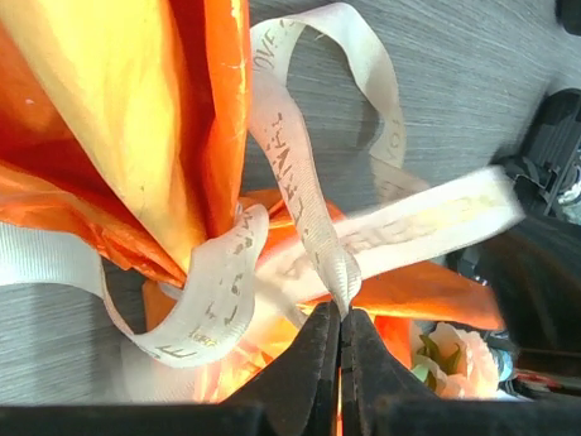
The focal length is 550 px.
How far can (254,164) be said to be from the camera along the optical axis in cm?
26.6

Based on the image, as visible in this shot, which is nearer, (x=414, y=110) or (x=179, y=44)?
(x=179, y=44)

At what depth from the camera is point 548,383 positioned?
226 mm

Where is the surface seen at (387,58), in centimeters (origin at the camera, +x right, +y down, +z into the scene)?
(5.5, -8.9, 30.7)

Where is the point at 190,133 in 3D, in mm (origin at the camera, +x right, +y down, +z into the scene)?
(-25, -22, 146)

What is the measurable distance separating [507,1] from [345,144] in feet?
0.647

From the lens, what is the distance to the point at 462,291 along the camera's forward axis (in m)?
0.233

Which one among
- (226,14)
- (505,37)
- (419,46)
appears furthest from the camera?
(505,37)

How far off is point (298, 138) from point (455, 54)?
24.6cm

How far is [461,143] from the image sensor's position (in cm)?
43.2

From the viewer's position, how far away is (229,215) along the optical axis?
16.4 centimetres

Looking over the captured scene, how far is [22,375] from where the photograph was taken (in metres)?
0.213

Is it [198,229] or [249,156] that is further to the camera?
[249,156]

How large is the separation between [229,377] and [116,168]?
14.4 centimetres

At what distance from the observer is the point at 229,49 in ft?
0.427

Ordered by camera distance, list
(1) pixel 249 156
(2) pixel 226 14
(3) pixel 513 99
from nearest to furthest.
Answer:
(2) pixel 226 14, (1) pixel 249 156, (3) pixel 513 99

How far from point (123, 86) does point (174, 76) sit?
0.054 ft

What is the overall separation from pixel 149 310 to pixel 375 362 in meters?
0.159

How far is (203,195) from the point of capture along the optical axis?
0.162 metres

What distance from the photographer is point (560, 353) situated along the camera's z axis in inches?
8.78

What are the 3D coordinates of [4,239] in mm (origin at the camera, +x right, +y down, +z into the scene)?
(-94, 7, 189)

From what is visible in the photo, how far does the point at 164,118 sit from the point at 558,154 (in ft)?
1.597

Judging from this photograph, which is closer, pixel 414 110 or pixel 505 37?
pixel 414 110
